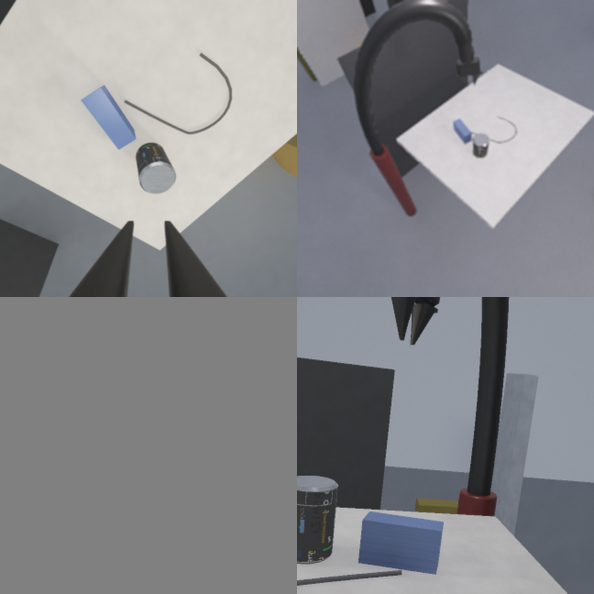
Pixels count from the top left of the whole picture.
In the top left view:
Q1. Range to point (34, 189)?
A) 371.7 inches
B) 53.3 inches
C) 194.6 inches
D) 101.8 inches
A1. B

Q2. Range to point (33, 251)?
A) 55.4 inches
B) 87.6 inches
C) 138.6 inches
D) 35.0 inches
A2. A

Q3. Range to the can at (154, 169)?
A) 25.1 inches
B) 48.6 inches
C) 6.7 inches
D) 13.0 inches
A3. D

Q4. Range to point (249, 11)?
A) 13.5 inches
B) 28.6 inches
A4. A

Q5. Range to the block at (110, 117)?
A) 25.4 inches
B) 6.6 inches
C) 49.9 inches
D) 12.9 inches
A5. D

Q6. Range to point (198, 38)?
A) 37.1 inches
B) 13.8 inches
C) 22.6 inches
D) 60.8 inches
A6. B

